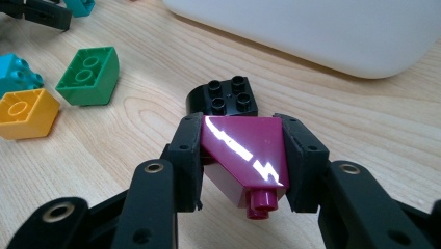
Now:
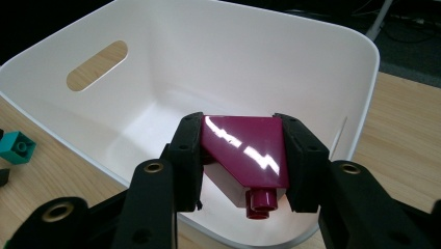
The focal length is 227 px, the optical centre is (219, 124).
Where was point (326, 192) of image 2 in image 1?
on the gripper
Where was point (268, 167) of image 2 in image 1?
moved
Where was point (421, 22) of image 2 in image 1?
out of view
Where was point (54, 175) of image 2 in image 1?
[117, 23]
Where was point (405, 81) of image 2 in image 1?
out of view
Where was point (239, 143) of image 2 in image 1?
moved
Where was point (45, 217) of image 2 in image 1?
on the gripper
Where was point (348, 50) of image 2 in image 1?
out of view
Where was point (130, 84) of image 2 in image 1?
out of view
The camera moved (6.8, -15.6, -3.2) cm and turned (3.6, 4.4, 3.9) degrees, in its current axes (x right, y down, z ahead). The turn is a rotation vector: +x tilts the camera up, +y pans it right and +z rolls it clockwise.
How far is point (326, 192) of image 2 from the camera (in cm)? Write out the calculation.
Same point in image 1: it moves with the camera, so can't triangulate
Estimated depth ≈ 7.3 cm
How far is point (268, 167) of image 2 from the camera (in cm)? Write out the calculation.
Same point in image 1: it moved, so can't triangulate
Estimated depth ≈ 8.6 cm
